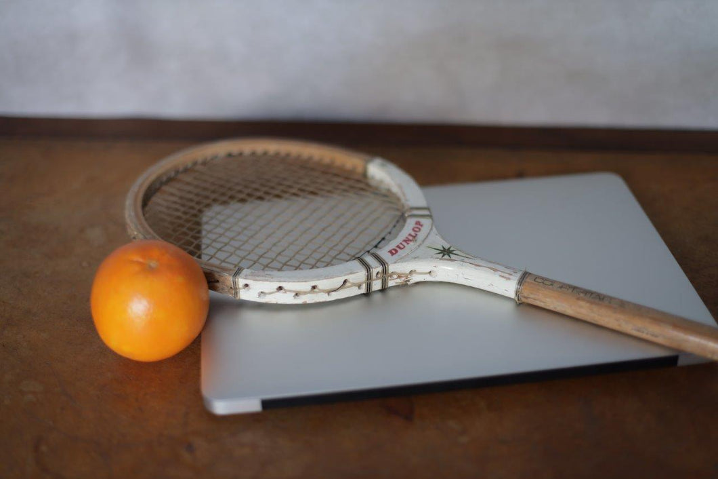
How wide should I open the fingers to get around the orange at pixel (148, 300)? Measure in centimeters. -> Around 7.7 cm.
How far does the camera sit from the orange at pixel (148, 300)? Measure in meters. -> Around 0.691 m.
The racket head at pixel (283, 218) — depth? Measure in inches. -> Around 32.9 in.
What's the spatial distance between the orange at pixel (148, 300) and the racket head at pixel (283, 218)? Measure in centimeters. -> Around 17.2 cm.
